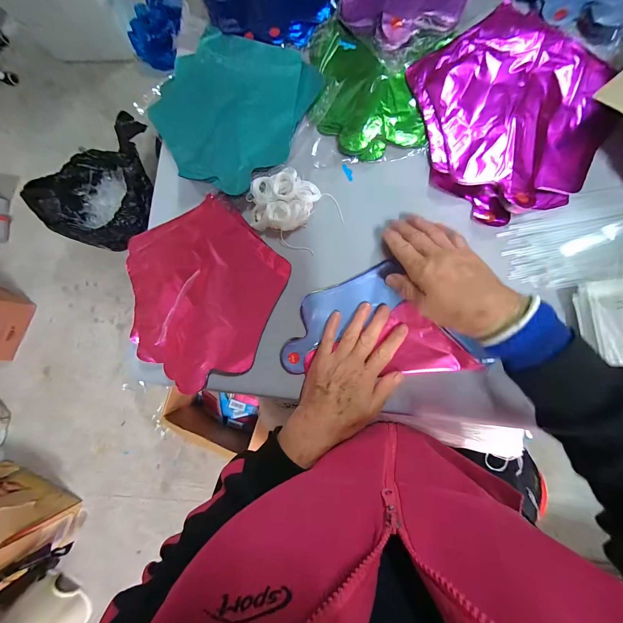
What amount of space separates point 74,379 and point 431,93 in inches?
63.27

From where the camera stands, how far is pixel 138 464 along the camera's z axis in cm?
109.1

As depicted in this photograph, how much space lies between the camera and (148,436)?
3.627ft

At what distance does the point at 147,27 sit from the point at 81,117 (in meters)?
0.541

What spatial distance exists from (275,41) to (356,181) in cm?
23.5

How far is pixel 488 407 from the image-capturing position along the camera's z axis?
1.114ft

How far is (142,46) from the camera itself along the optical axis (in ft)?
4.175

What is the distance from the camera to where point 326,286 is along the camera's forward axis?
0.375m

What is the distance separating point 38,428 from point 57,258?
791mm

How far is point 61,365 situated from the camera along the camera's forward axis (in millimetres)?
1230

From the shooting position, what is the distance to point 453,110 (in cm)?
36.4

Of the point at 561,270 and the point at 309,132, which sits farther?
the point at 309,132

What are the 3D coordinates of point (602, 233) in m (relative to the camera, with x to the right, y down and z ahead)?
(0.344, -0.092, 0.323)

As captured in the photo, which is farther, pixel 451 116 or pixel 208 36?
pixel 208 36

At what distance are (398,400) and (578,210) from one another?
322 millimetres

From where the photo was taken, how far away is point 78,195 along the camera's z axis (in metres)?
0.921

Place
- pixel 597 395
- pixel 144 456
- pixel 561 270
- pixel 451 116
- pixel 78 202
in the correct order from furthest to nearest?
pixel 144 456 → pixel 78 202 → pixel 451 116 → pixel 561 270 → pixel 597 395

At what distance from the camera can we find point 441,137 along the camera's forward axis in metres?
0.365

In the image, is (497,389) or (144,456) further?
(144,456)

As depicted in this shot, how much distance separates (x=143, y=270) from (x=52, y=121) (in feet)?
5.498

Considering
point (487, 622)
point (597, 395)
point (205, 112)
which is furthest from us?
point (205, 112)

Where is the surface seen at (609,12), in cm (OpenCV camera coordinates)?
(37.6, -37.8, 34.6)

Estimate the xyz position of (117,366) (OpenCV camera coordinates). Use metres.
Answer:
(-0.851, 0.243, 1.201)
